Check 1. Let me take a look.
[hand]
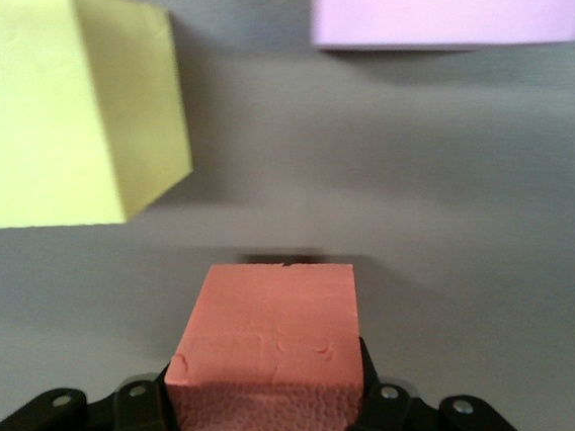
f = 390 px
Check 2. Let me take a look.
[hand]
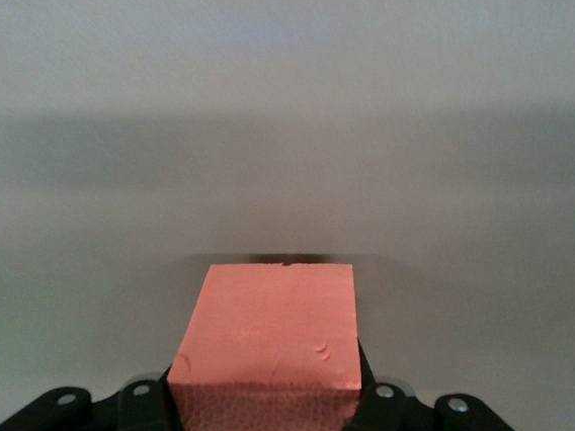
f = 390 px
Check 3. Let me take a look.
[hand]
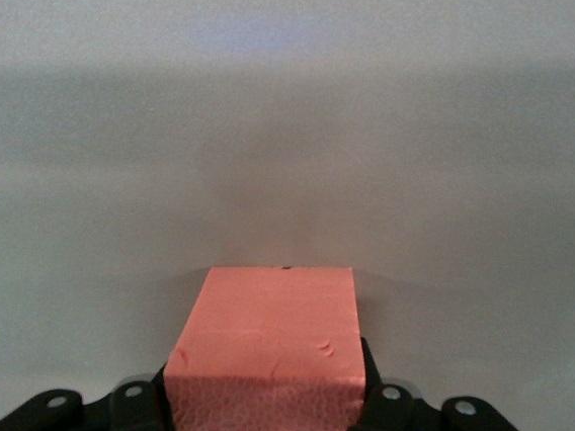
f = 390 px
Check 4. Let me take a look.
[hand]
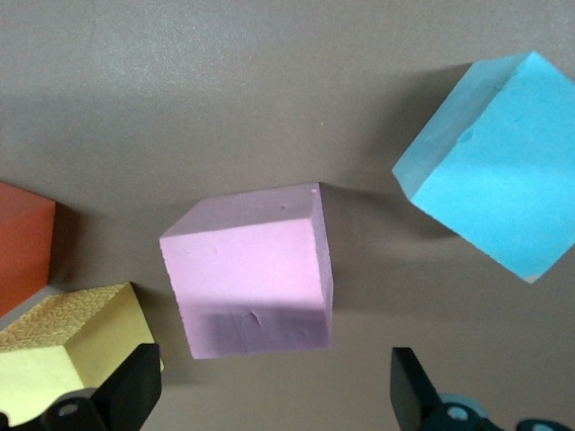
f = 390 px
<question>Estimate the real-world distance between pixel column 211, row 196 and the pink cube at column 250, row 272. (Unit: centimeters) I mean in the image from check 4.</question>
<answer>7.0</answer>
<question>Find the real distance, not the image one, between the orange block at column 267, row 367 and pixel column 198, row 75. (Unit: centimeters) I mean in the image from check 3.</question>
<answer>9.4</answer>
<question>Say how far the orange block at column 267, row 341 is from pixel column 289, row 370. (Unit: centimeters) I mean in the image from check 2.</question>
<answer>1.4</answer>
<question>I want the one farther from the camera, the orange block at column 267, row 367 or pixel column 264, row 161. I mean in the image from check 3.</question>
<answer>pixel column 264, row 161</answer>
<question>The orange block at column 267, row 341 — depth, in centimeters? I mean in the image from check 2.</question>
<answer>12.7</answer>
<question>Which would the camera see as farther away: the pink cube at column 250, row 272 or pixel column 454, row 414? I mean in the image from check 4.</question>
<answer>pink cube at column 250, row 272</answer>
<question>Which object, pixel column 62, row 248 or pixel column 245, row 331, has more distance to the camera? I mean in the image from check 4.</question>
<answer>pixel column 62, row 248</answer>
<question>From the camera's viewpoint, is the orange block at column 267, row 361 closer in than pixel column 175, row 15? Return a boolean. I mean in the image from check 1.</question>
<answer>true</answer>
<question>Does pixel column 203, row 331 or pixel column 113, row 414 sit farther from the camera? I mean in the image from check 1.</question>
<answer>pixel column 203, row 331</answer>
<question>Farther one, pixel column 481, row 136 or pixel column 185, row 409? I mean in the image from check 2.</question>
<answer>pixel column 481, row 136</answer>
